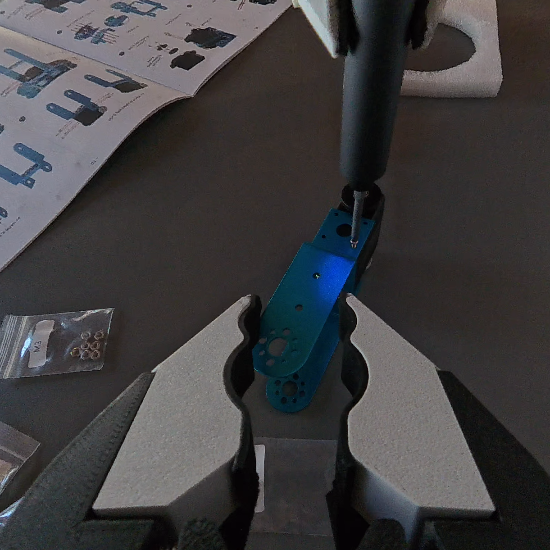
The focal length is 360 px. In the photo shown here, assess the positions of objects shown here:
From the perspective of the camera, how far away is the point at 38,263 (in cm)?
25.4

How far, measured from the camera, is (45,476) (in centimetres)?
6.7

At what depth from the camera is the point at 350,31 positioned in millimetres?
100

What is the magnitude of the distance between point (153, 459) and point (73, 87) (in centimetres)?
35.3

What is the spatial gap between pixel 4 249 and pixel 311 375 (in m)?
0.23

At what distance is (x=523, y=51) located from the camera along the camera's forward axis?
0.32m

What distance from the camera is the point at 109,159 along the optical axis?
0.30 m

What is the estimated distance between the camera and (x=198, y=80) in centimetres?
34.4

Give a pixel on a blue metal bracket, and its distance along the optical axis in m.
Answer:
(306,296), 0.149 m

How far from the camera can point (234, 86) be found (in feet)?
1.11

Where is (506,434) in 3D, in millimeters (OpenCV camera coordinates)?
(49, 34, 68)

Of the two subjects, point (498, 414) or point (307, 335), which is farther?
point (498, 414)

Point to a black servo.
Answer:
(370,202)

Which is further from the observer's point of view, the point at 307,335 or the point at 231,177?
the point at 231,177

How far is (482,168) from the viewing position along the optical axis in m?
0.25

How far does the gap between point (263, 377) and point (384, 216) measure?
130 millimetres

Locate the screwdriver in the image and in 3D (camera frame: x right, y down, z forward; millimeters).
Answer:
(370, 86), at (26, -49, 105)

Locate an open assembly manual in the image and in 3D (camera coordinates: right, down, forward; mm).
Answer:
[33, 86], at (-196, -149, 346)

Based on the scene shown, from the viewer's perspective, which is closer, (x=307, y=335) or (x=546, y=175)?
(x=307, y=335)

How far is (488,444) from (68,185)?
30.6 centimetres

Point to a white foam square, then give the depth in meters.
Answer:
(459,53), 0.323 meters

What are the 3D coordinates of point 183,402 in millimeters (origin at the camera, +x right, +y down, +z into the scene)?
(-21, 31, 83)
